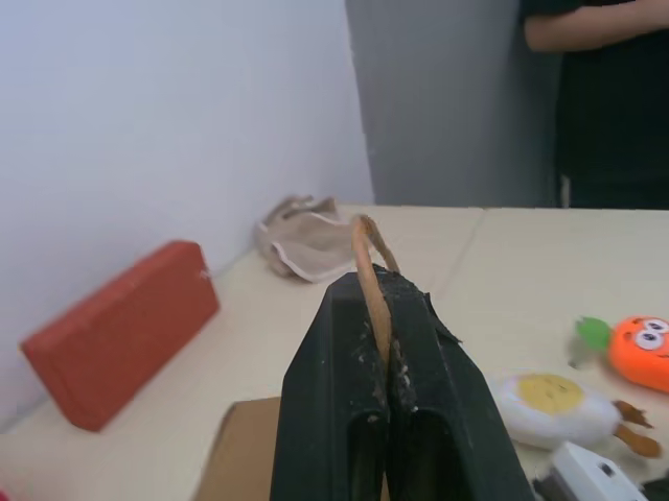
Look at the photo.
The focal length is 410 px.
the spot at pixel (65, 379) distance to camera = 0.460 m.
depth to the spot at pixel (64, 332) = 0.463 m.
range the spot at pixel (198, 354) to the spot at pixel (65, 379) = 0.164 m.
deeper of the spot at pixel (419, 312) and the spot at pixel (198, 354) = The spot at pixel (198, 354).
